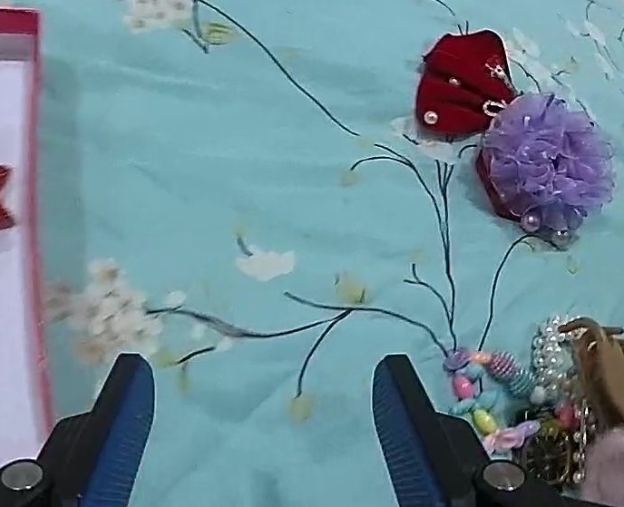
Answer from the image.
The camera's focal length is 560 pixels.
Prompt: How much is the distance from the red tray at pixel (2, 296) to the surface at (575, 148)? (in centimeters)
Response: 29.0 cm

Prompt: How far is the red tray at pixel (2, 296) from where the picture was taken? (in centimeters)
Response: 18.8 cm

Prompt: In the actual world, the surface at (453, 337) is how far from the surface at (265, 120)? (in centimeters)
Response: 14.5 cm

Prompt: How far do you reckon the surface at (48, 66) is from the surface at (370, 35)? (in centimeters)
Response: 19.1 cm

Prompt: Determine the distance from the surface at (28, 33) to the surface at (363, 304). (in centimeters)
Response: 20.2 cm

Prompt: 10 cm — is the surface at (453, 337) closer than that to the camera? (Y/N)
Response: N

